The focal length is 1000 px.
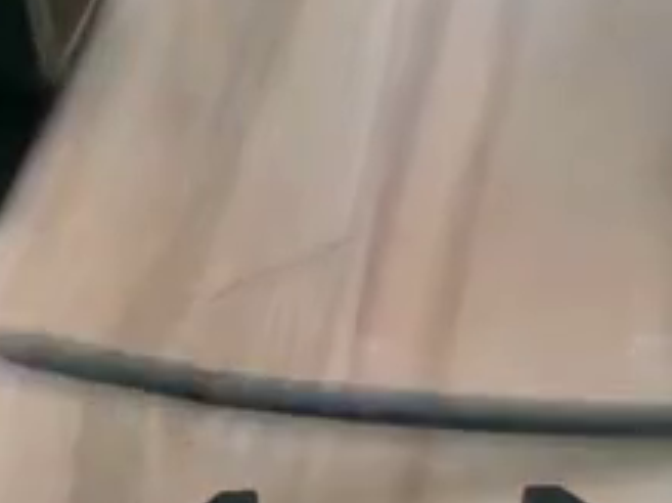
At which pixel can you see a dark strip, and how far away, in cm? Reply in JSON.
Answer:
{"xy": [541, 406], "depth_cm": 13.1}

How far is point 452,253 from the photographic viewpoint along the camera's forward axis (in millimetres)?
148

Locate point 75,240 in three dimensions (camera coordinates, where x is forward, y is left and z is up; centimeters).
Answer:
(13.9, 3.7, 0.1)

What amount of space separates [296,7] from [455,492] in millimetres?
98

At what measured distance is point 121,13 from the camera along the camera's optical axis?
6.85 inches

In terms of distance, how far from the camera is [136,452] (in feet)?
0.387

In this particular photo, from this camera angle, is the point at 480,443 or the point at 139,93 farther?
the point at 139,93

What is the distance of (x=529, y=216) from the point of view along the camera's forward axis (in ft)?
0.510

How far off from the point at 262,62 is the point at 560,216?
0.183 feet

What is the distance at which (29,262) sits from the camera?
0.135 metres

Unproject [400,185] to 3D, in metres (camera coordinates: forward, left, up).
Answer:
(0.156, -0.010, 0.010)

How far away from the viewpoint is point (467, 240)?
0.492 ft

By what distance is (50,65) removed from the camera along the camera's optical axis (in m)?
0.144

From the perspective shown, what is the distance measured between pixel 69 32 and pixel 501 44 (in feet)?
0.255

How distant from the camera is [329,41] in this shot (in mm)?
177

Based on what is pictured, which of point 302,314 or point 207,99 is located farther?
point 207,99

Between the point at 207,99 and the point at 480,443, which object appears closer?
the point at 480,443
